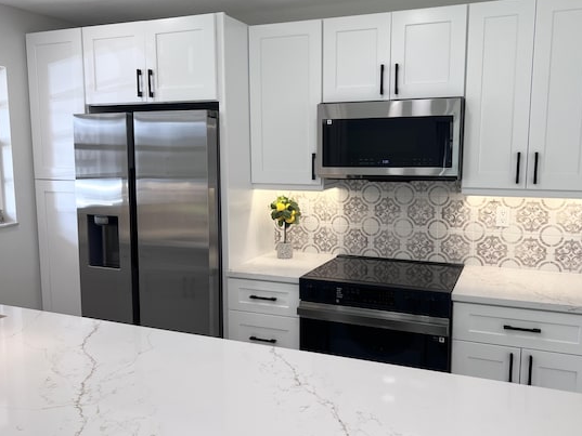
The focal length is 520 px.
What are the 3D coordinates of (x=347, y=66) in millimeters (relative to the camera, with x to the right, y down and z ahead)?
(314, -844, 2880)

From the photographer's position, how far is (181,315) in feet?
9.94

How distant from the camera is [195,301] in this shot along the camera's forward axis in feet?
9.80

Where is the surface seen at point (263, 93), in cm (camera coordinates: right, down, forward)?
(-16, -74, 309)

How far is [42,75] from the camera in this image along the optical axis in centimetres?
337

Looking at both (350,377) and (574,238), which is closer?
(350,377)

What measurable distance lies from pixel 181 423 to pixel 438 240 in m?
2.26

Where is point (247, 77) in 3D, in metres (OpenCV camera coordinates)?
(-0.26, -0.84, 3.11)

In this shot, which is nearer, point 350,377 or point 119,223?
point 350,377

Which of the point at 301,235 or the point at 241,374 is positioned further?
the point at 301,235

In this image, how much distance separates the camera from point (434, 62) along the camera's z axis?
2694 millimetres

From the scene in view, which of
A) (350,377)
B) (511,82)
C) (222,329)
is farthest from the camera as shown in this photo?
(222,329)

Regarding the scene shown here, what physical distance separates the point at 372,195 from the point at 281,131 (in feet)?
2.30

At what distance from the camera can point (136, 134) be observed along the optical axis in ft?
9.83

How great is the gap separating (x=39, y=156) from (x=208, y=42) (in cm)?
143

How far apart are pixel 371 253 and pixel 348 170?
0.68m

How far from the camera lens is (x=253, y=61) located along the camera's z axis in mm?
3088

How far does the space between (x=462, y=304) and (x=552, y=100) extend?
1.10 metres

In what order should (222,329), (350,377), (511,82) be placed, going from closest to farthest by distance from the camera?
(350,377) → (511,82) → (222,329)

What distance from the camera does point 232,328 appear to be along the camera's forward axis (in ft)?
9.98

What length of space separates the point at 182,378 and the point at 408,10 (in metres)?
2.34

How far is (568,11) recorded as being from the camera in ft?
7.98

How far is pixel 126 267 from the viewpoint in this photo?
123 inches
